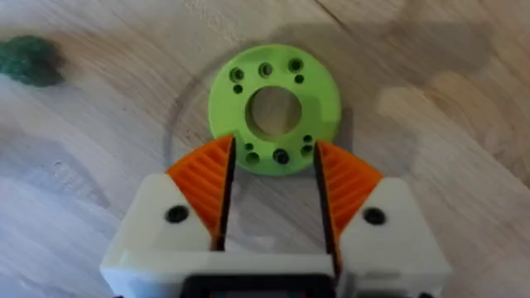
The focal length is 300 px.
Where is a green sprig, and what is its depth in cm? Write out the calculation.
Position in the image: (31, 60)
Edges: (31, 36), (31, 84)
Apparent span = 84 − 36 = 48 px
Physical span ≈ 3.4 cm
Depth = focal length × physical span ÷ apparent span = 300 × 3.4 ÷ 48 = 21.2 cm
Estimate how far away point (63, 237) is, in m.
0.266
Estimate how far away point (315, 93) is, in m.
0.204
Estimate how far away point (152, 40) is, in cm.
22.2
